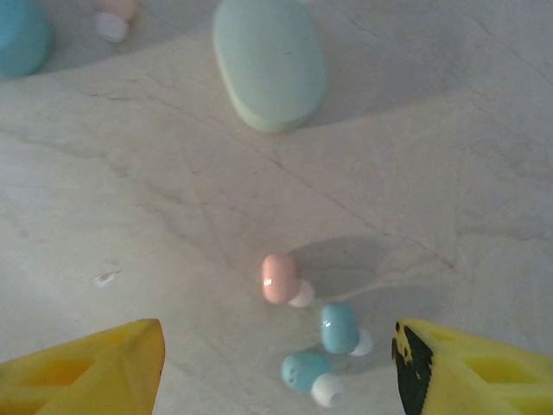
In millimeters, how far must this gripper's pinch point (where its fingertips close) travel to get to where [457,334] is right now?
44

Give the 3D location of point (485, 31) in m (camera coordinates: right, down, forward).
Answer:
(0.110, -0.091, 0.173)

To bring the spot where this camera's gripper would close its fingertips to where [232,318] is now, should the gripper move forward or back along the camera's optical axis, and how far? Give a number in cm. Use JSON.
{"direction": "forward", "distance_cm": 5.8}

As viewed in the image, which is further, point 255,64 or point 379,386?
point 379,386

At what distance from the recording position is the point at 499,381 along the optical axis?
0.071 metres

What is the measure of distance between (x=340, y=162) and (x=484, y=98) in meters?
0.083

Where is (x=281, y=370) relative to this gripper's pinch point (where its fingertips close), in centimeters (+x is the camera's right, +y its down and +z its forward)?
(0.2, 3.8, 5.9)

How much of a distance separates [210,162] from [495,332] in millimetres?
159

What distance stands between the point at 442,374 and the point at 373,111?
0.417ft

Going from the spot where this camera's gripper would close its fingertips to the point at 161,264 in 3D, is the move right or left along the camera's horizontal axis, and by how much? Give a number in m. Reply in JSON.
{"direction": "left", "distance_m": 0.050}

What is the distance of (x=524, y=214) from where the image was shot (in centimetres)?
16.9

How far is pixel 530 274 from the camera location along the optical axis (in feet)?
0.550

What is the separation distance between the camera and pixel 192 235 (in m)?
0.151

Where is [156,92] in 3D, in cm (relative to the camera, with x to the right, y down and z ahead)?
(-5.3, -5.3, 15.4)

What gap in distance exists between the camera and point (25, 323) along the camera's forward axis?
14.2 centimetres

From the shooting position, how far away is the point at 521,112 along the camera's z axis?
0.173 m

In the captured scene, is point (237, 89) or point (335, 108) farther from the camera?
point (335, 108)

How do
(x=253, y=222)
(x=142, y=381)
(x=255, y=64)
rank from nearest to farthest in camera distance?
(x=142, y=381)
(x=255, y=64)
(x=253, y=222)

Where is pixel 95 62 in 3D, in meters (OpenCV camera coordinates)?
(-0.080, -0.066, 0.152)

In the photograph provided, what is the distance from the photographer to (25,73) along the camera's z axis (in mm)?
145

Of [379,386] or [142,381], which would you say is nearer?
[142,381]

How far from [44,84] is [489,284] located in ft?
0.746

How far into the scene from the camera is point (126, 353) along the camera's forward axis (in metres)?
0.072

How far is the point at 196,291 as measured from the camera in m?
0.150

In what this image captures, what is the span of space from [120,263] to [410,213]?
0.136 meters

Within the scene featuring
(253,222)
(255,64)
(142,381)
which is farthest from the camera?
(253,222)

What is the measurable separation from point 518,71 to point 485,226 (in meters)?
0.083
